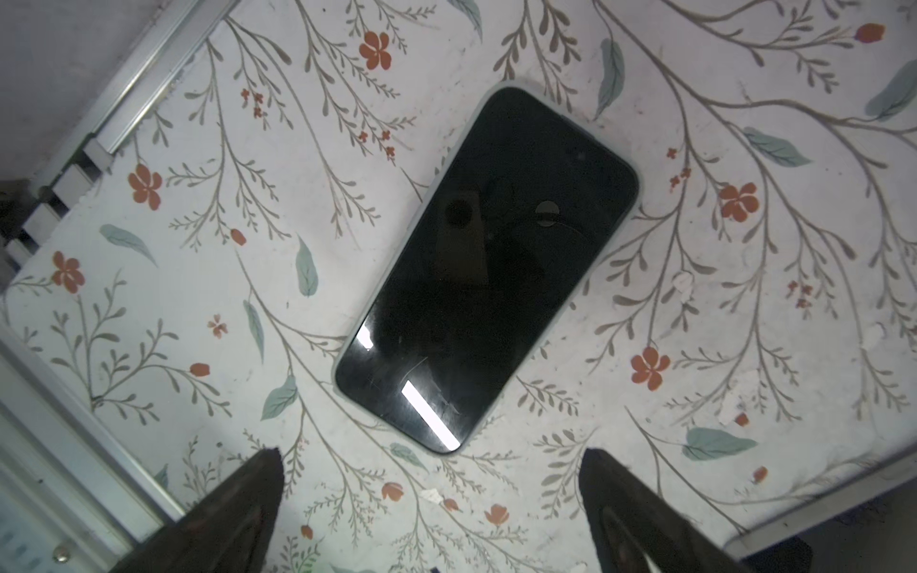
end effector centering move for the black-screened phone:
right 0.022 m and up 0.033 m
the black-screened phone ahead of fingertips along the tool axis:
0.061 m
